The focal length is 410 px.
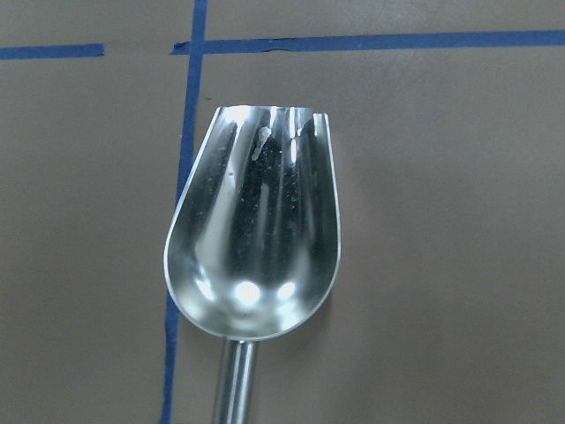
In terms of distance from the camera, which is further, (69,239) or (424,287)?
(69,239)

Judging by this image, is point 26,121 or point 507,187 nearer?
point 507,187

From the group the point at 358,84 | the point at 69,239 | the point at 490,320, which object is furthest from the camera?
the point at 69,239

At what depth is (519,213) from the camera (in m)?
0.24

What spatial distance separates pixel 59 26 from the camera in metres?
0.31

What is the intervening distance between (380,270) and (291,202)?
2.75 inches

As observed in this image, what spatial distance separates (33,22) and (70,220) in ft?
0.53

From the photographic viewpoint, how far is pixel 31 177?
30.1cm

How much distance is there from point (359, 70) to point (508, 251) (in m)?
0.15

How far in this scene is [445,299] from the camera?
246 mm

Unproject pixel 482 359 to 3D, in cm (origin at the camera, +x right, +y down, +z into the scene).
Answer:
(11.7, 8.8, 23.9)

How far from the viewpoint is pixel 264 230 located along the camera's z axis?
0.838 ft

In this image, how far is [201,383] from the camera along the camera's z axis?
264 millimetres

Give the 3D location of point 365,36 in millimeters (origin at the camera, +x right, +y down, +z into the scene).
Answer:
(54, -116, 271)

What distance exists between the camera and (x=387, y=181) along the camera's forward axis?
10.20 inches

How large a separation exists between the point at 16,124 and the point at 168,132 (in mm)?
123

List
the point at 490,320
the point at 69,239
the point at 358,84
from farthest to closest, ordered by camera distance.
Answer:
the point at 69,239 > the point at 358,84 > the point at 490,320

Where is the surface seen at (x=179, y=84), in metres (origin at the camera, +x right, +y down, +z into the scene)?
(-0.074, -0.090, 0.290)

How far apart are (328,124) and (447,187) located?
3.33 inches

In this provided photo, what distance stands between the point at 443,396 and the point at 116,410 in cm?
20.9

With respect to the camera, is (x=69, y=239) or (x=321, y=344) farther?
(x=69, y=239)

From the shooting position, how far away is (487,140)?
252 millimetres

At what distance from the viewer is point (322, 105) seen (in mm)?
271
